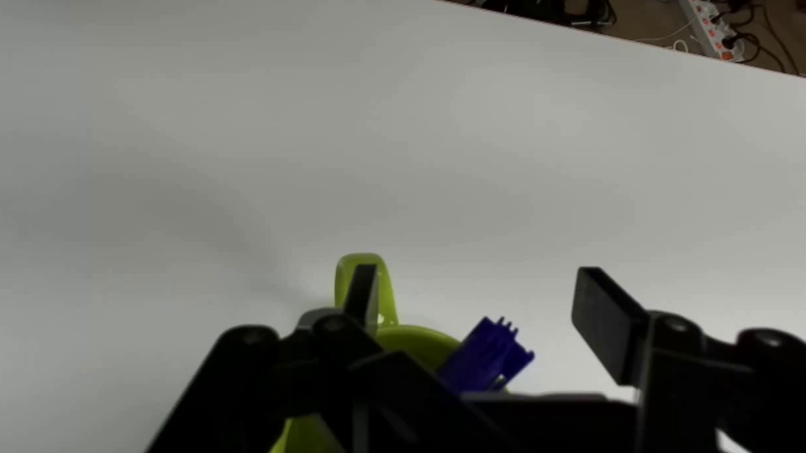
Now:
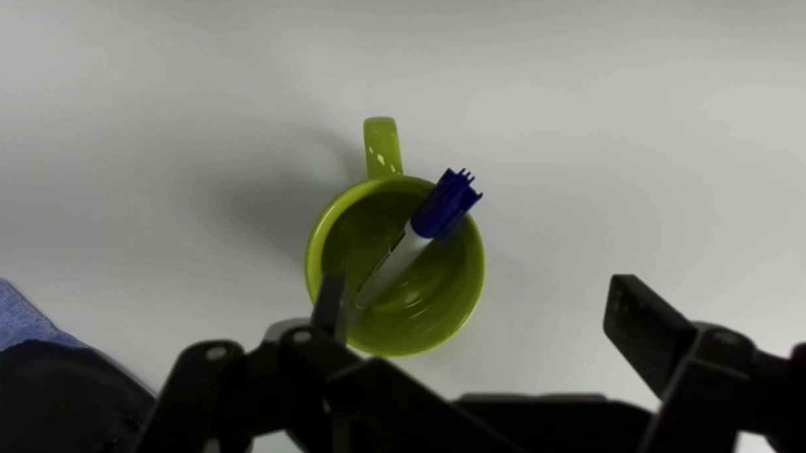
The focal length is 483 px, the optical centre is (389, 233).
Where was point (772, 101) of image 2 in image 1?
[725, 219]
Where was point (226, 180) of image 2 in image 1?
[120, 411]
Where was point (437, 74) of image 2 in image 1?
[387, 234]
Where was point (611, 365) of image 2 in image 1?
out of view
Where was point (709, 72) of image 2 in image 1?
[659, 198]
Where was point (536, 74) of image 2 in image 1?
[493, 220]
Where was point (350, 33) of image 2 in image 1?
[279, 200]
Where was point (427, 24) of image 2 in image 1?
[366, 182]
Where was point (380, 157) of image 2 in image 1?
hidden
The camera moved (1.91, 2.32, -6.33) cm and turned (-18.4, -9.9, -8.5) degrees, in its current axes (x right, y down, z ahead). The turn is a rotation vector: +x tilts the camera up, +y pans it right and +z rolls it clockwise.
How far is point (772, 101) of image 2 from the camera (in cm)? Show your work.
Match in image 1: (725, 219)
Lens distortion: small
Without the rotation = (725, 219) rotated by (18.4, 9.9, 8.5) degrees = (901, 111)
Shift in x = 901 - 772 = 129 px
Pixels from centre = 901 - 389 = 512 px
Depth = (focal length * move right - pixels from centre * move ahead) / shift = (483 * 1.91 - 512 * (-6.33)) / 129 = (922.53 - (-3240.96)) / 129 = 4163.49 / 129 = 32.3 cm
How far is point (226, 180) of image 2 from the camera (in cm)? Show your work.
Match in image 1: (120, 411)
Lens distortion: small
Without the rotation = (120, 411) rotated by (18.4, 9.9, 8.5) degrees = (221, 212)
Shift in y = 212 - 180 = 32 px
Pixels from centre = 212 - 233 = -21 px
Depth = (focal length * move down - pixels from centre * move ahead) / shift = (483 * 2.32 - (-21) * (-6.33)) / 32 = (1120.56 - 132.93) / 32 = 987.63 / 32 = 30.9 cm
